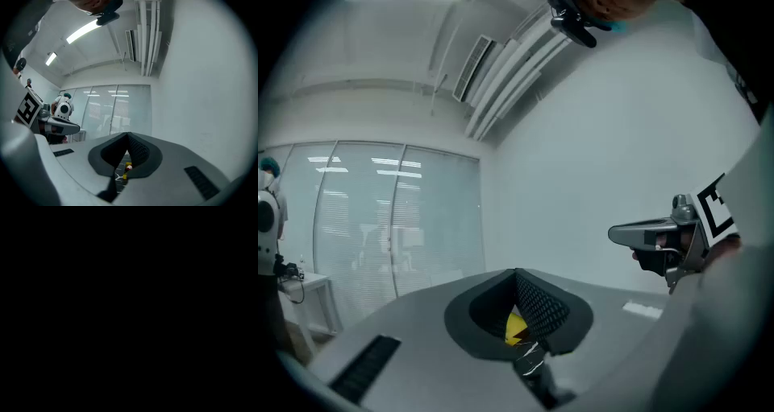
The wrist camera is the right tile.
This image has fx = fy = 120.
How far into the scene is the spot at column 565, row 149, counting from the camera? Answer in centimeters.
97.3 centimeters.

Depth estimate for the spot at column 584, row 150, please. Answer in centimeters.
82.9 centimeters.

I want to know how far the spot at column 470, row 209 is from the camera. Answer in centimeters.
163.1 centimeters.

